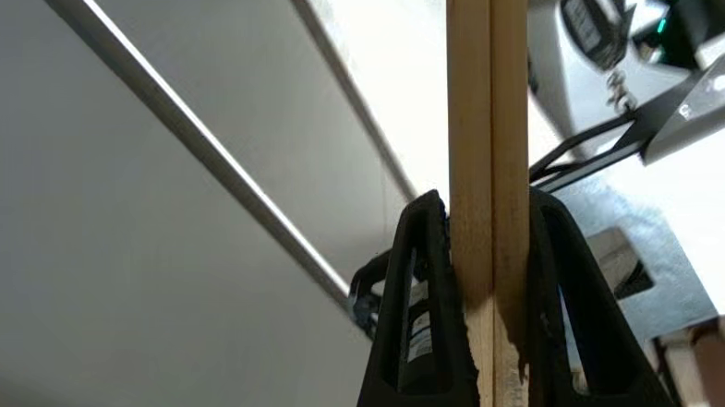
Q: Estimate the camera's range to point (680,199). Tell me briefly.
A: The camera is 11.9 inches from point (680,199).
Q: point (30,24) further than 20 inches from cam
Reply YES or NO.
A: NO
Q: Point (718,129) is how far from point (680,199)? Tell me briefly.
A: About 1.7 inches.
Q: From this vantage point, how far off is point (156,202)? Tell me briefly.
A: 16.5 inches.
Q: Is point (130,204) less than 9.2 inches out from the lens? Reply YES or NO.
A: NO
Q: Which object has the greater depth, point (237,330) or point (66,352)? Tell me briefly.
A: Farther: point (237,330)
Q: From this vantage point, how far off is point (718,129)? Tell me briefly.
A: 10.9 inches, roughly.
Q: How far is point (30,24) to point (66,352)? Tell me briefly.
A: Estimated: 7.7 inches.
